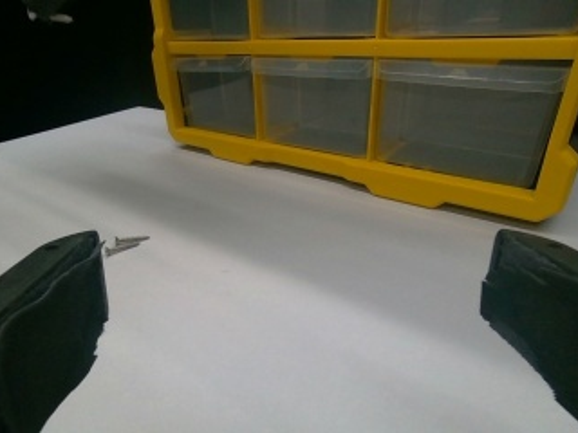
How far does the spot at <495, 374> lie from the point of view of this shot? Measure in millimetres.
173 millimeters
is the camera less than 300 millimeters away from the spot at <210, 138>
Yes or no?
no
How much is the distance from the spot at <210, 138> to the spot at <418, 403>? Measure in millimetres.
340 millimeters
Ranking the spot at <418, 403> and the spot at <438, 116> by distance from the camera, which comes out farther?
the spot at <438, 116>
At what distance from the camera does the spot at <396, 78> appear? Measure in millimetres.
292 millimeters
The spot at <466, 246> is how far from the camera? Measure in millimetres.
265 millimeters
